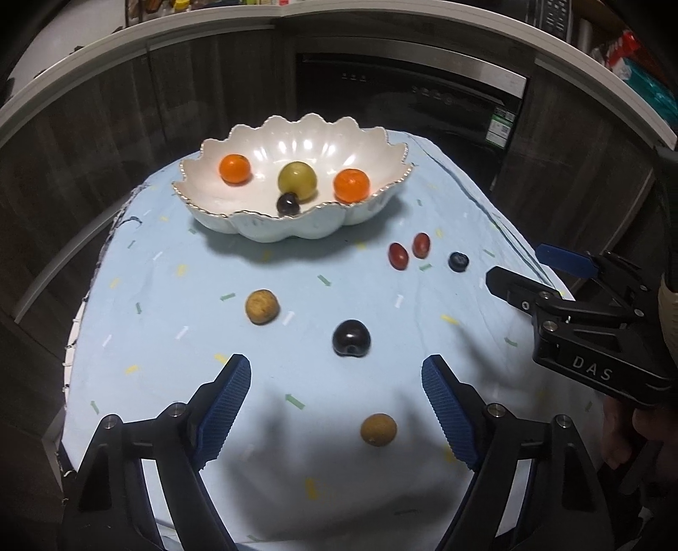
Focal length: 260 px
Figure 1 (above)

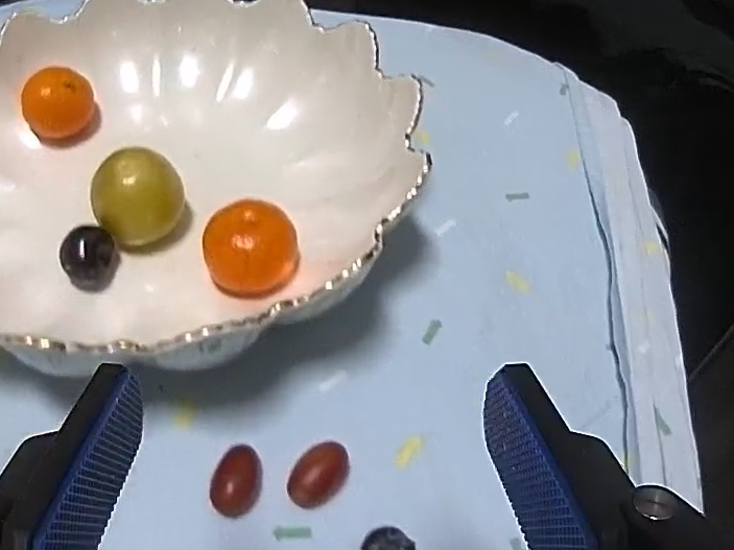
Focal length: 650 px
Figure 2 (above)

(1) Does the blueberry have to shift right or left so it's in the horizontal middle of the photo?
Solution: Right
